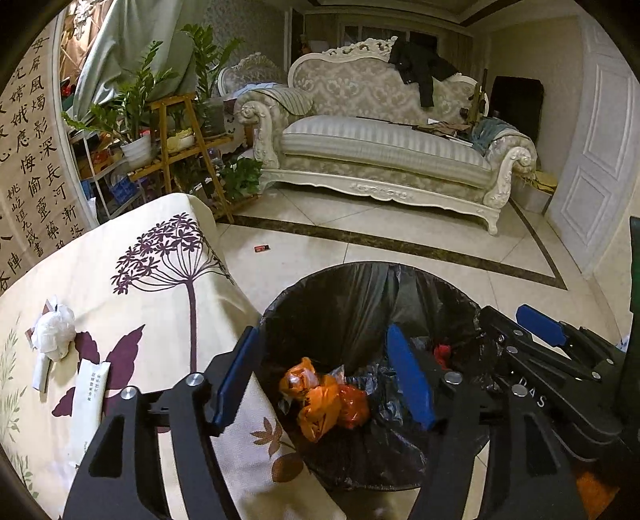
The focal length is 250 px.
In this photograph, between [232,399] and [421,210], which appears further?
[421,210]

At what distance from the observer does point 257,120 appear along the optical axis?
125.0 centimetres

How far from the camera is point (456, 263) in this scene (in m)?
1.152

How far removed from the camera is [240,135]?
220.8 cm

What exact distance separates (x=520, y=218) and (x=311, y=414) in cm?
233.9

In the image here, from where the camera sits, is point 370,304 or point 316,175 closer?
point 370,304

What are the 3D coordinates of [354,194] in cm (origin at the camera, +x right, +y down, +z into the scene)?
(19.1, -45.8, 144.9)

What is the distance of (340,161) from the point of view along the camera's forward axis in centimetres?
133.4

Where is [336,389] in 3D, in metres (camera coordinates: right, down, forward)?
(0.013, 0.117, 0.219)

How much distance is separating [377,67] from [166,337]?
2085 millimetres

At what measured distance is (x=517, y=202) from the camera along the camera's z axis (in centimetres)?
184.7

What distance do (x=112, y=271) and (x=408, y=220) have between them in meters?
1.460

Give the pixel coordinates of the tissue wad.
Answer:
(54, 330)

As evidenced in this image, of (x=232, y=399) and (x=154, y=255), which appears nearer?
(x=232, y=399)

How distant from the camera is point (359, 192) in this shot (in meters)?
1.434

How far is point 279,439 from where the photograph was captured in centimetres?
10.6

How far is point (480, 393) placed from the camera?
0.206ft

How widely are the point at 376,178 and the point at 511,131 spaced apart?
96.0cm
